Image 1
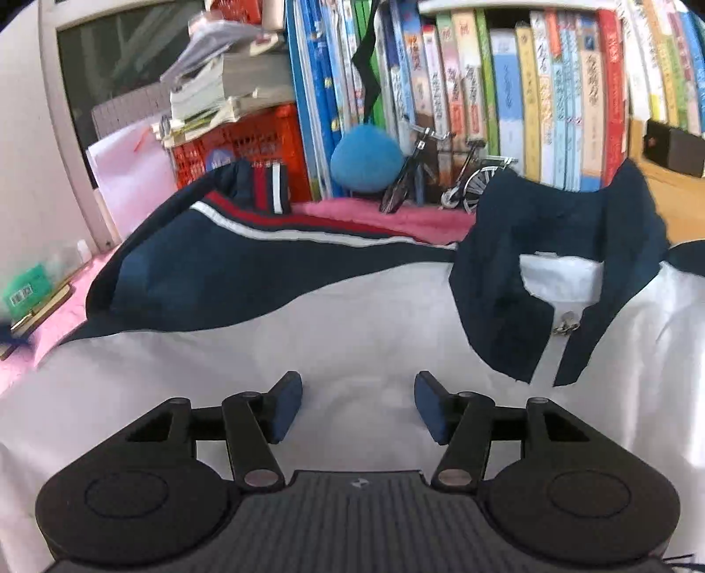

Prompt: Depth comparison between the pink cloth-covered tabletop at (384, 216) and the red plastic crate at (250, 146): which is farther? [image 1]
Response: the red plastic crate

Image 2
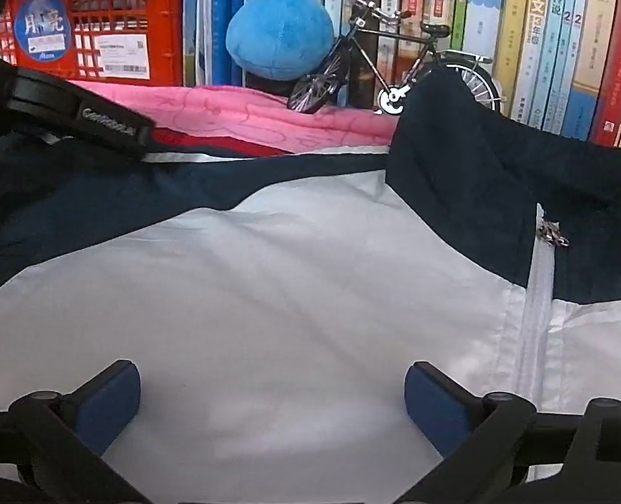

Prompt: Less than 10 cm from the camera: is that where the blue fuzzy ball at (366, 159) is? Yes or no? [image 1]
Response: no

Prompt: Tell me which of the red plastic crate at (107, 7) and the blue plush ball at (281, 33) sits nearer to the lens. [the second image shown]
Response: the blue plush ball

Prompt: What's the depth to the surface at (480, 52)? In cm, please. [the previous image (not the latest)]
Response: roughly 24.3 cm

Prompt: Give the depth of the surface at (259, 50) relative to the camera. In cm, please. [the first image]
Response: roughly 30.7 cm

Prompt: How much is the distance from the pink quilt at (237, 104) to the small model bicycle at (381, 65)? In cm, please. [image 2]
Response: roughly 11.6 cm

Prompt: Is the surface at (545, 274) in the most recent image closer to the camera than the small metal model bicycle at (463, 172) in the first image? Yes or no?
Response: yes

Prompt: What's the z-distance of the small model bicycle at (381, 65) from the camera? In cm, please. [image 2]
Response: roughly 35.8 cm

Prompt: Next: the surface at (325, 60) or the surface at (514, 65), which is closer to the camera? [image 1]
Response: the surface at (514, 65)

